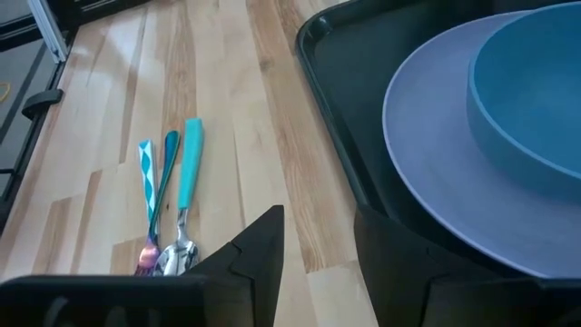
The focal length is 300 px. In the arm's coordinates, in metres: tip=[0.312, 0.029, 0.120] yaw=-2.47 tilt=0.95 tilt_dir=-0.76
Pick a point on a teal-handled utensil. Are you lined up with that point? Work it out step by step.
Teal-handled utensil: at (178, 258)
Where the gripper would land if it went straight down: (341, 289)
Offset right in the picture: about -0.138 m
Offset up in the picture: about 0.029 m
Picture right, in the arm's axes = (cos(yaw), sin(yaw)) = (cos(-2.47), sin(-2.47)) = (-0.783, -0.622)
Picture up, in the arm's axes = (-sin(yaw), cos(yaw)) = (0.622, -0.783)
Move = offset right * picture right + offset up * picture up = -0.138 * (-0.783, -0.622) + 0.029 * (0.622, -0.783) = (0.126, 0.063) m
Target = tip + move = (0.312, 0.029) + (0.126, 0.063) = (0.438, 0.092) m
Distance to move = sqrt(0.126^2 + 0.063^2) = 0.141 m
Lined up (within 0.02 m)? 0.141 >= 0.02, so no
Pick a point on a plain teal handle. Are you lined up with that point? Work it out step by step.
Plain teal handle: at (194, 128)
Where the gripper would land if it went straight down: (341, 289)
Offset right in the picture: about -0.146 m
Offset up in the picture: about 0.171 m
Picture right, in the arm's axes = (cos(yaw), sin(yaw)) = (cos(-2.47), sin(-2.47)) = (-0.783, -0.622)
Picture up, in the arm's axes = (-sin(yaw), cos(yaw)) = (0.622, -0.783)
Move = offset right * picture right + offset up * picture up = -0.146 * (-0.783, -0.622) + 0.171 * (0.622, -0.783) = (0.221, -0.043) m
Target = tip + move = (0.312, 0.029) + (0.221, -0.043) = (0.533, -0.014) m
Distance to move = sqrt(0.221^2 + (-0.043)^2) = 0.225 m
Lined up (within 0.02 m)? 0.225 >= 0.02, so no
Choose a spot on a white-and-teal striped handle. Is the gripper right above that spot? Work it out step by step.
White-and-teal striped handle: at (146, 144)
Where the gripper would land if it went straight down: (341, 289)
Offset right in the picture: about -0.205 m
Offset up in the picture: about 0.159 m
Picture right, in the arm's axes = (cos(yaw), sin(yaw)) = (cos(-2.47), sin(-2.47)) = (-0.783, -0.622)
Picture up, in the arm's axes = (-sin(yaw), cos(yaw)) = (0.622, -0.783)
Move = offset right * picture right + offset up * picture up = -0.205 * (-0.783, -0.622) + 0.159 * (0.622, -0.783) = (0.259, 0.003) m
Target = tip + move = (0.312, 0.029) + (0.259, 0.003) = (0.571, 0.032) m
Distance to move = sqrt(0.259^2 + 0.003^2) = 0.259 m
Lined up (within 0.02 m)? 0.259 >= 0.02, so no
